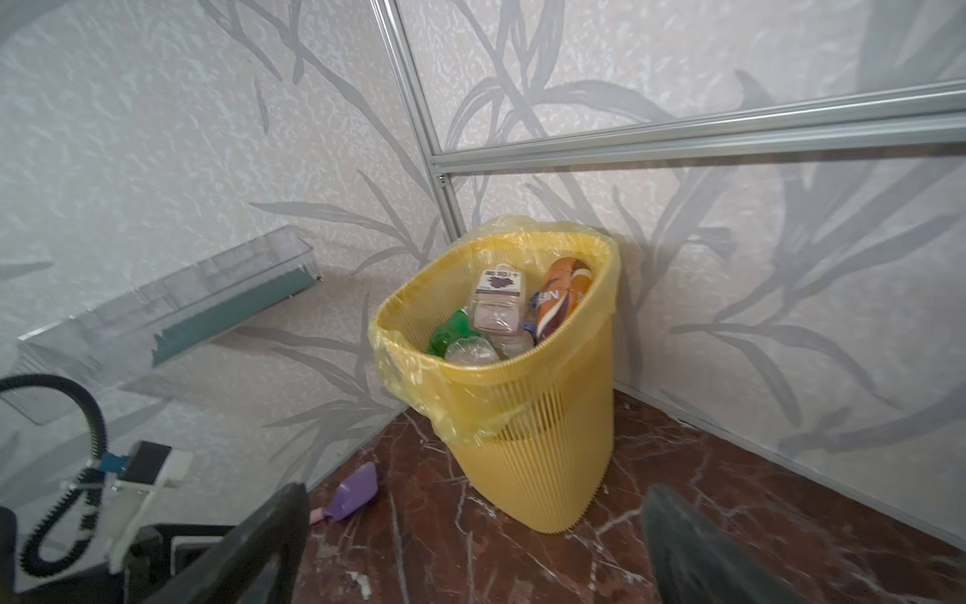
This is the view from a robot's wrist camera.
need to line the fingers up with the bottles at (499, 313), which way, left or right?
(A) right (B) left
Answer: A
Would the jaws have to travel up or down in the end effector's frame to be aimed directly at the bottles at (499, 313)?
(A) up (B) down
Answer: B
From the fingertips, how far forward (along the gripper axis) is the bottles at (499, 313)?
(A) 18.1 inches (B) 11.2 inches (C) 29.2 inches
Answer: B
